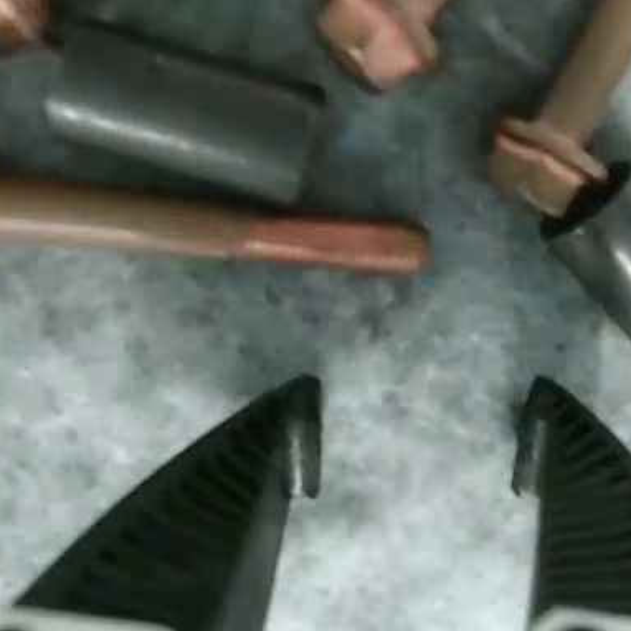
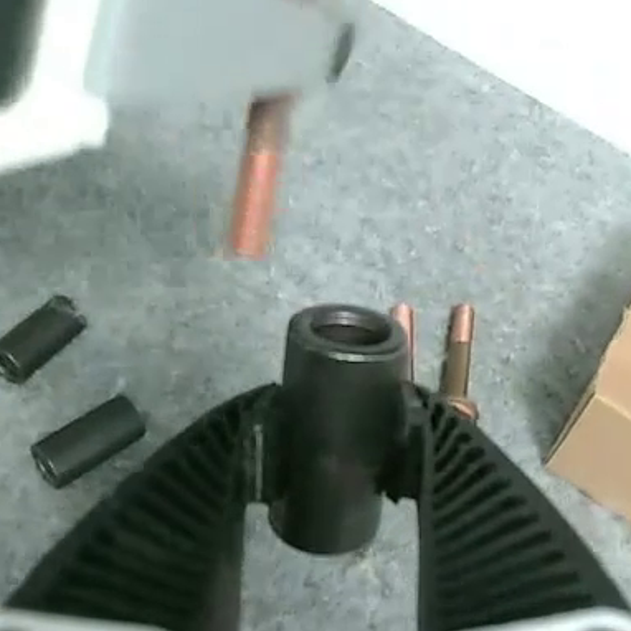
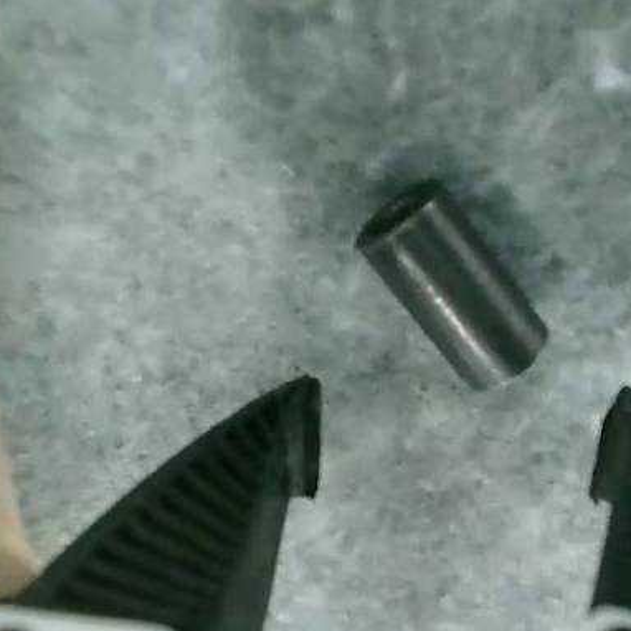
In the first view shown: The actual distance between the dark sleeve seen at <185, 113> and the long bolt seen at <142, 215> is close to two centimetres.
